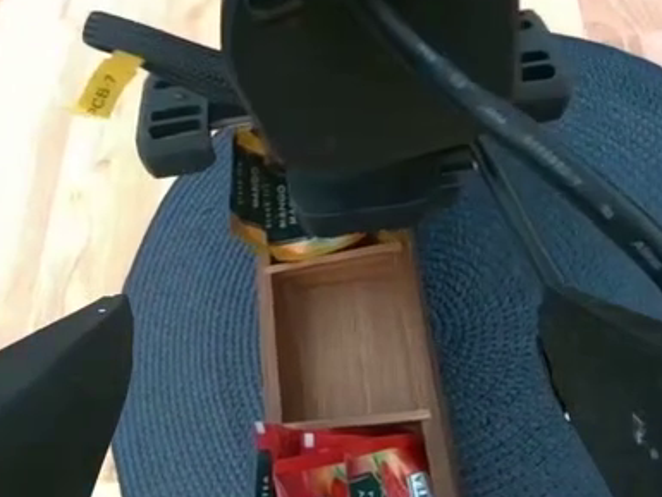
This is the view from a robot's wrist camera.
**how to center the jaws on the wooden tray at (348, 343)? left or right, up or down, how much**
26 mm to the right, then 114 mm down

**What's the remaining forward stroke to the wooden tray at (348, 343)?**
Approximately 158 mm

